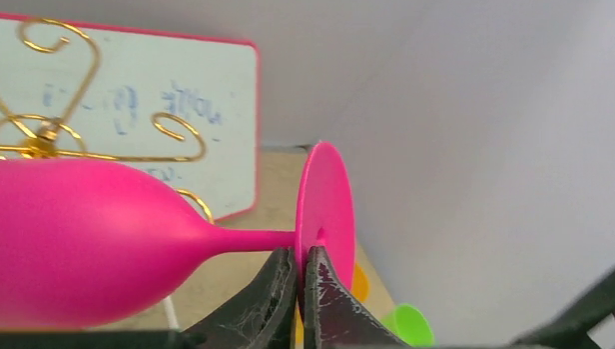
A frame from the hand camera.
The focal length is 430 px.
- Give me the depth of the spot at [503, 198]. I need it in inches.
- ~32.4 in
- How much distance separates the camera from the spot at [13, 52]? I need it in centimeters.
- ~46.2 cm
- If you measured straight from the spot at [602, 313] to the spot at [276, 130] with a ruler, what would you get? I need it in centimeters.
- ~82.1 cm
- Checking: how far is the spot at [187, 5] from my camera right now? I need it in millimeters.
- ~633 mm
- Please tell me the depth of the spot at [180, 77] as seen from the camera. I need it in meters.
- ~0.635 m
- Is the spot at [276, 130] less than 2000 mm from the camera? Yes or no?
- Yes
